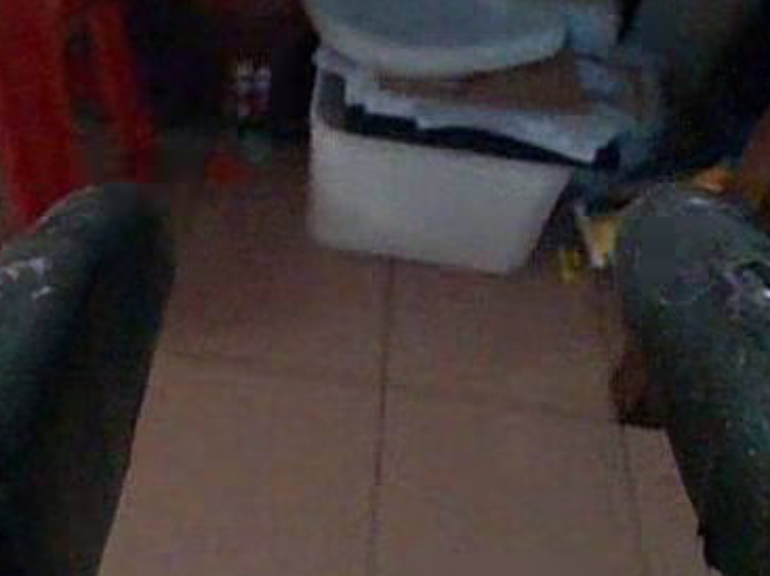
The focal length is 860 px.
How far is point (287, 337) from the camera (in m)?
0.946
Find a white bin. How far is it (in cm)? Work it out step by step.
Location: (388, 198)
Edge pixels: (312, 152), (534, 241)
Apparent size = sqrt((534 - 312)^2 + (241 - 152)^2) = 239 px
True size: about 28.3 cm
Depth = focal length * true size / apparent size = 860 * 28.3 / 239 = 101.8 cm
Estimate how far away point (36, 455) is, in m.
0.062
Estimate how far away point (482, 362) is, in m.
0.958
